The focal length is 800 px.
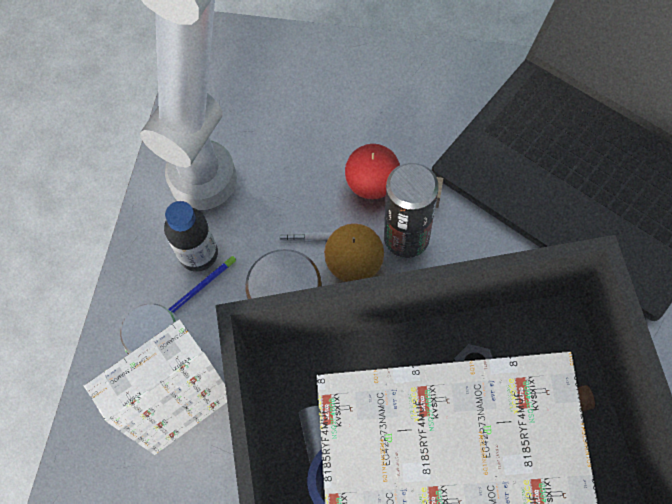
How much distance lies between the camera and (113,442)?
33.51 inches

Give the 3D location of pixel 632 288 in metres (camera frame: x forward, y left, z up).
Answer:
(0.774, -0.283, -0.035)

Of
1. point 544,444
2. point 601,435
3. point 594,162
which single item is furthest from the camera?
point 594,162

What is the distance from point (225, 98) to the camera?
1.023 metres

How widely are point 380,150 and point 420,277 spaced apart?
195 mm

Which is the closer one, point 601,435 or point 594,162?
point 601,435

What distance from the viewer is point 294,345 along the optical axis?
2.903ft

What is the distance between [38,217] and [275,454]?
1030 mm

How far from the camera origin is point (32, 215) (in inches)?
65.21

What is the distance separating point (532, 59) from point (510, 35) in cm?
83.2

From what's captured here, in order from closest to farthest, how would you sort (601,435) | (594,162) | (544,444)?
(544,444), (601,435), (594,162)

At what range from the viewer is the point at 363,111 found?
1.008m

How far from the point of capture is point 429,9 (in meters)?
1.832

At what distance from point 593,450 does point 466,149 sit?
14.58 inches

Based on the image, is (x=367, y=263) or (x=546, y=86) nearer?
(x=367, y=263)

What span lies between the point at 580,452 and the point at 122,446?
466 mm

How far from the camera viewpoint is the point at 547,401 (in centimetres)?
72.4

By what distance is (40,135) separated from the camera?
1.735 meters

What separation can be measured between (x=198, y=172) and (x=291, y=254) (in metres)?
0.143

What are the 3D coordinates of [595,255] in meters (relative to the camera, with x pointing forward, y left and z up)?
(0.802, -0.257, -0.003)

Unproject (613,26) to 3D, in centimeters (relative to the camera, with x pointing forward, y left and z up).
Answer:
(93.7, -32.1, 26.1)

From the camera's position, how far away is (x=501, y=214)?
3.052 feet

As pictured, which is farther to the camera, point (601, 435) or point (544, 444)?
point (601, 435)
